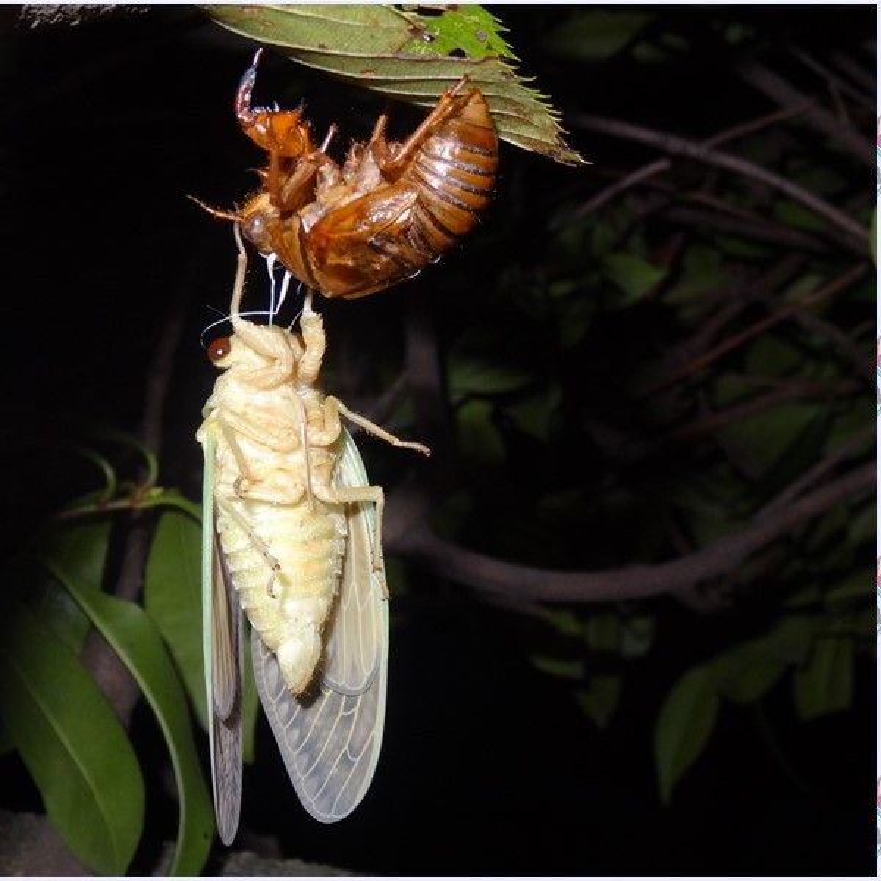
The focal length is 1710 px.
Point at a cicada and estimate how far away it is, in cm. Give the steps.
Pixel: (289, 567)
Opposite edges: (237, 232), (316, 818)
Span in pixels = √((316 - 237)² + (818 - 232)²) = 591 px
Real span ≈ 5.7 cm
Depth = focal length · real span / span in pixels = 1710 · 5.7 / 591 = 16.5 cm
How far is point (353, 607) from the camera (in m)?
0.17
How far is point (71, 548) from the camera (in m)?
0.20
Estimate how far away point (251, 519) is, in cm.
16.5
